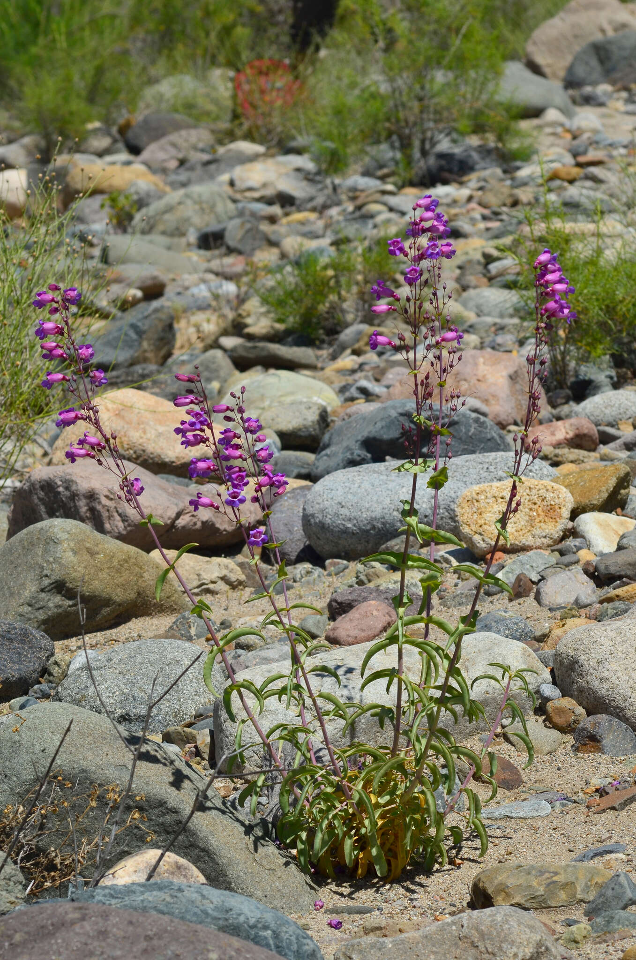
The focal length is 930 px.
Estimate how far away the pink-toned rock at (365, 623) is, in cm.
402.3
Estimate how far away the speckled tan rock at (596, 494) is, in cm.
477.7
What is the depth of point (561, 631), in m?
3.73
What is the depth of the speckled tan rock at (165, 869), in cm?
241.0
